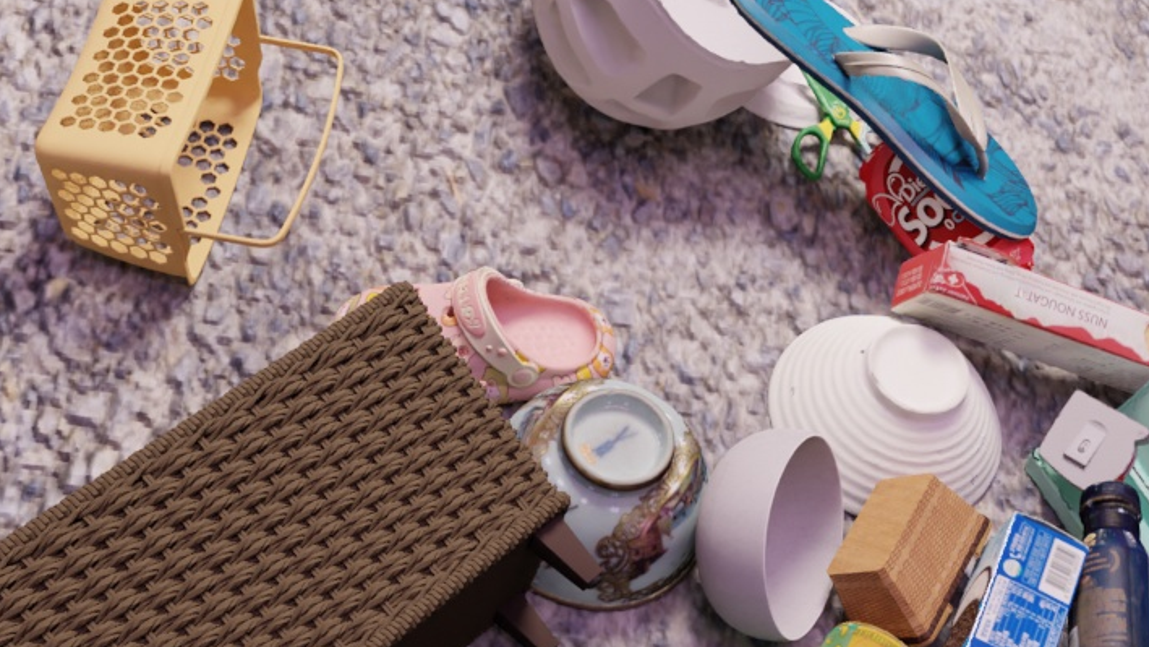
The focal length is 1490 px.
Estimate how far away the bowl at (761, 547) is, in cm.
95.2
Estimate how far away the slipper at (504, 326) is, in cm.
100.7
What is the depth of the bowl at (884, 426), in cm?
105.4
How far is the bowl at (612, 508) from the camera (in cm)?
96.2
